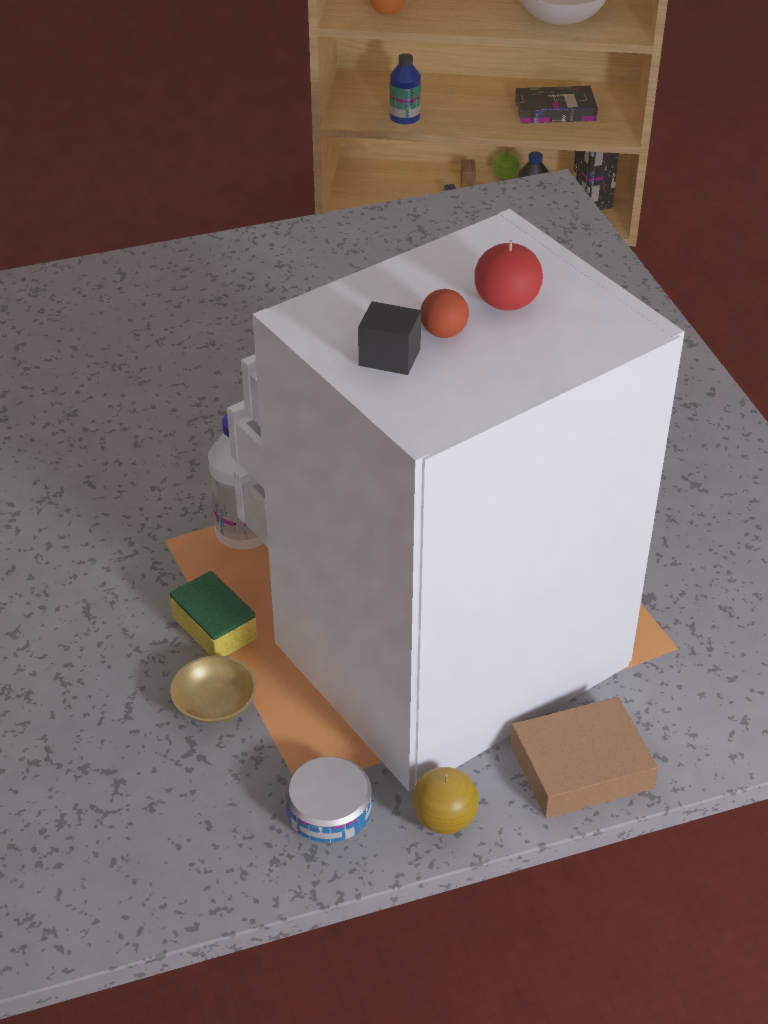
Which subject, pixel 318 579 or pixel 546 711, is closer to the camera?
pixel 318 579

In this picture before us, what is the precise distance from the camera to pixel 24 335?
2.151 metres

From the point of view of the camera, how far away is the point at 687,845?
2.295 metres

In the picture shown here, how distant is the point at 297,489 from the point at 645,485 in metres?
0.334

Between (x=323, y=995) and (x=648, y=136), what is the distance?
190.2 centimetres

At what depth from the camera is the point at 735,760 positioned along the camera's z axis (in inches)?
64.05

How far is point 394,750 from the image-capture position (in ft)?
5.199

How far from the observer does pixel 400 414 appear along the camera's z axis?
1337 mm

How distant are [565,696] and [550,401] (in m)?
0.434

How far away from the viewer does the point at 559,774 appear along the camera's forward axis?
1570 mm

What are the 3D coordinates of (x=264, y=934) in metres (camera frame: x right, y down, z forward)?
(-0.112, 0.397, 1.493)

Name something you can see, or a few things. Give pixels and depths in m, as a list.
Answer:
- box (583, 757): 1.585 m
- block (389, 338): 1.355 m

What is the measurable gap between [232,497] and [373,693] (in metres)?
0.339

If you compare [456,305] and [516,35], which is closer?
[456,305]

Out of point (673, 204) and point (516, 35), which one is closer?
point (516, 35)

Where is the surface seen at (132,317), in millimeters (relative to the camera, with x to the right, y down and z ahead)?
(-346, -267, 2182)

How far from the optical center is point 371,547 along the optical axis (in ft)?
4.702

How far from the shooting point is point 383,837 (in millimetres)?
1558
